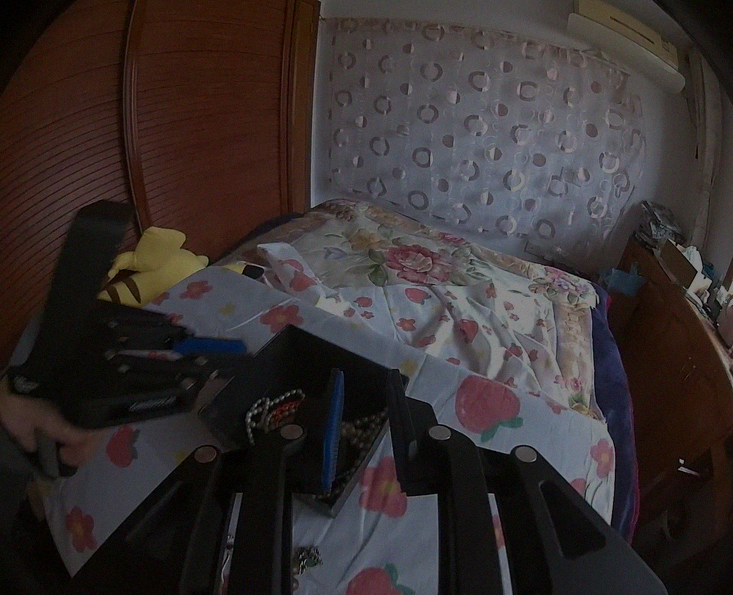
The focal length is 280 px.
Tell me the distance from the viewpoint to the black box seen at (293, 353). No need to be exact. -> About 27 cm.
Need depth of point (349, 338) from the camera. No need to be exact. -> About 34 cm.
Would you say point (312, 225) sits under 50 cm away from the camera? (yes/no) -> No.
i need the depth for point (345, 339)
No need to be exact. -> About 34 cm.
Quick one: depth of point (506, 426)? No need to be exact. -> About 25 cm.
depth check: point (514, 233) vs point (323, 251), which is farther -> Point (514, 233).
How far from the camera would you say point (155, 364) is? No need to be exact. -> About 13 cm.
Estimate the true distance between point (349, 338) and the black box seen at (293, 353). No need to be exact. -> About 8 cm.
